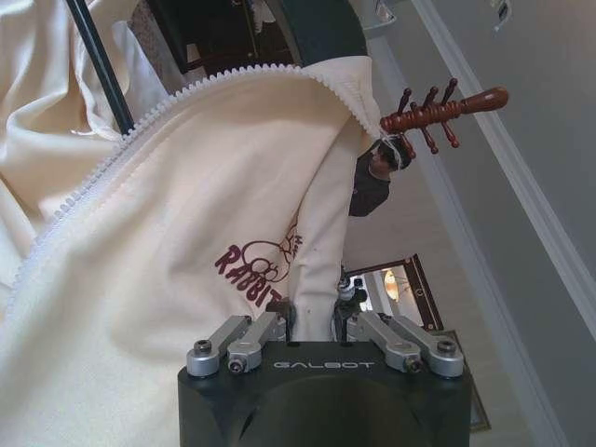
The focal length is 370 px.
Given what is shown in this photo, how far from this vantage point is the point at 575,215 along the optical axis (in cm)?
239.7

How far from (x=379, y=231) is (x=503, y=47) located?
1.921 m

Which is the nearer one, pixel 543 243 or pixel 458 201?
pixel 543 243

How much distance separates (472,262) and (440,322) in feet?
2.393

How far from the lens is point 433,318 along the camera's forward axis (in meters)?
3.346

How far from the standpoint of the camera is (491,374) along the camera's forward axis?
315.8cm

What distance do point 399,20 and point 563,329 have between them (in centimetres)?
356.1

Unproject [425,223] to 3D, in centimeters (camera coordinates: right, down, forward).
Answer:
(137.9, -2.3, 382.9)

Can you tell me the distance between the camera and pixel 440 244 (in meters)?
3.716

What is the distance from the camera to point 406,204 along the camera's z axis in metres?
3.943

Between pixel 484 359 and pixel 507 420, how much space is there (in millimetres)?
484

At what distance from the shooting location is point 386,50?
4918 mm

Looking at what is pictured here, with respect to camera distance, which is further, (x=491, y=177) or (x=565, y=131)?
(x=491, y=177)

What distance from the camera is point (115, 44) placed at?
1.975 feet

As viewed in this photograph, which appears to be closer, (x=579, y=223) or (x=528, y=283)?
(x=579, y=223)

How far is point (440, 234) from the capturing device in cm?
376.0

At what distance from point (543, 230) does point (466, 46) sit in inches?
69.69

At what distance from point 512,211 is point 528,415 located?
5.596 feet

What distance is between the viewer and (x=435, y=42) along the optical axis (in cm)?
350.7

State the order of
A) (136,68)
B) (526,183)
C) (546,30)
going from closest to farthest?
(136,68)
(546,30)
(526,183)

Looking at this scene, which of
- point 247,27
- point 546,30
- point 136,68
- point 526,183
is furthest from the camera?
point 247,27

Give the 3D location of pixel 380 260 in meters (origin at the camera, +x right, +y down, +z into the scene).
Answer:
(0.877, 0.346, 3.702)

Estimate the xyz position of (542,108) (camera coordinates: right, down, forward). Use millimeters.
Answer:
(1703, -807, 2475)
